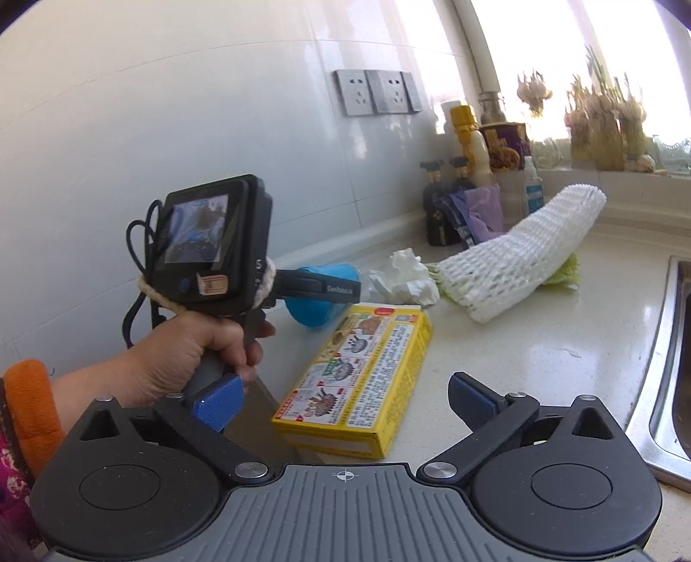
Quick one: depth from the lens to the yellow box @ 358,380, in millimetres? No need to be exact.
About 216 mm.
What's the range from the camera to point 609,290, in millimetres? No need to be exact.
The depth is 282 mm.
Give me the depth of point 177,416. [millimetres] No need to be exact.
I'd say 73 mm.
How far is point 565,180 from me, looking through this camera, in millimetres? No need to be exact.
Close to 477 mm.
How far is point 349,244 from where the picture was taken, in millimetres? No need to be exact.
518 mm from the camera.
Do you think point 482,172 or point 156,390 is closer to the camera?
Point 156,390 sits closer.
